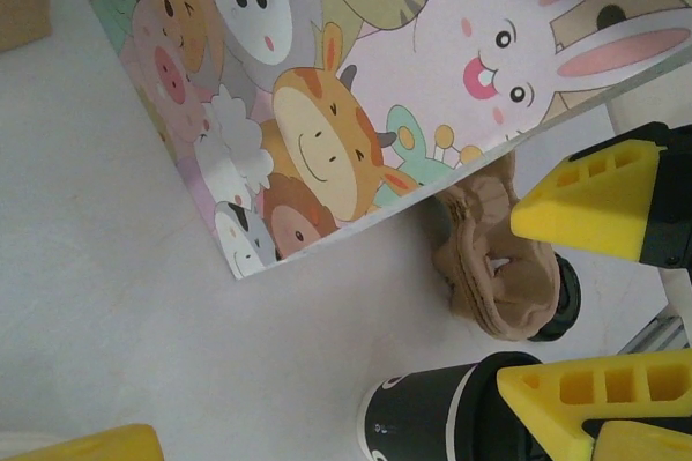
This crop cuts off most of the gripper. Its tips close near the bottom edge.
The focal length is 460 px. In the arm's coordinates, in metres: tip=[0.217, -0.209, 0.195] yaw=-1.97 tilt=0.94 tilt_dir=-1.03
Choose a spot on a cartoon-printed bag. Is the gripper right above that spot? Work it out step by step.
Cartoon-printed bag: at (309, 118)
Going straight down, the gripper lands at: (159, 419)
Error right in the image ≈ 0.009 m
Error up in the image ≈ 0.109 m
Image right, in the arm's axes = (cos(yaw), sin(yaw)) = (cos(-1.97), sin(-1.97)) = (-0.389, -0.921)
Image up, in the arm's axes = (-sin(yaw), cos(yaw)) = (0.921, -0.389)
Move = error right × image right + error up × image up = 0.009 × (-0.389, -0.921) + 0.109 × (0.921, -0.389) = (0.097, -0.051) m
Target = tip + move = (0.217, -0.209) + (0.097, -0.051) = (0.314, -0.260) m
Length of the move = √(0.097² + (-0.051)²) = 0.110 m
Lined up (within 0.02 m)? 0.110 ≥ 0.02, so no
